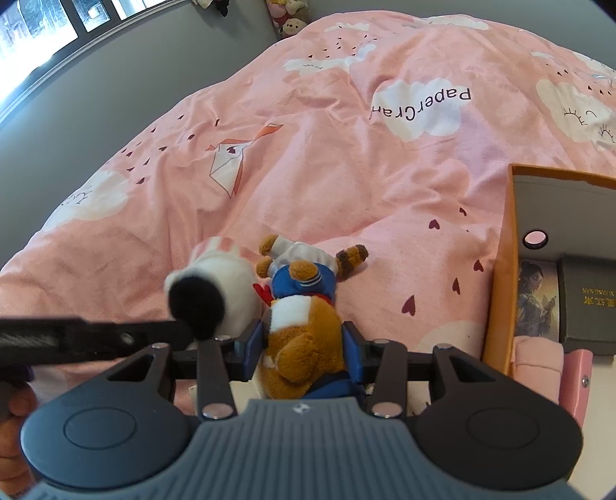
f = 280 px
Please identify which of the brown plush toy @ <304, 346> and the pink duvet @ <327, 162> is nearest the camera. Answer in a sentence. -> It looks like the brown plush toy is nearer.
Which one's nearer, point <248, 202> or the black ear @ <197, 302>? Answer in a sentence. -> The nearer one is the black ear @ <197, 302>.
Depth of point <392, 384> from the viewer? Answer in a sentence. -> Its depth is about 2.6 inches.
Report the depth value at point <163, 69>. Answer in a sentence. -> I'd say 43.8 inches.
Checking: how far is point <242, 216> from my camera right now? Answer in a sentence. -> That's 12.0 inches.
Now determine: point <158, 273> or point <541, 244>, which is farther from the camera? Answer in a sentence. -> Point <158, 273> is further.
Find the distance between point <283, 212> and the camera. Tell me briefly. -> 11.2 inches or so.
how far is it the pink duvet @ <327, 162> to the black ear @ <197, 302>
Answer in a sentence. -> I get 8.9 inches.
